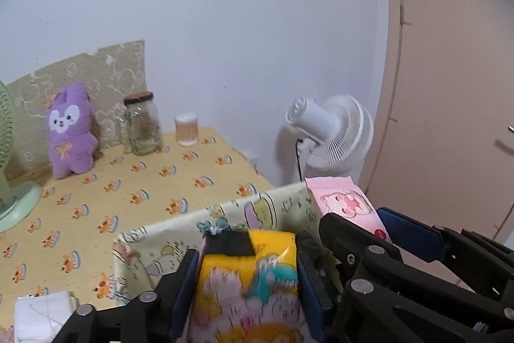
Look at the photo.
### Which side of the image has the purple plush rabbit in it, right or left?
left

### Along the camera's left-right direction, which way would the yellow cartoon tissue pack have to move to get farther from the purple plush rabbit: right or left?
right

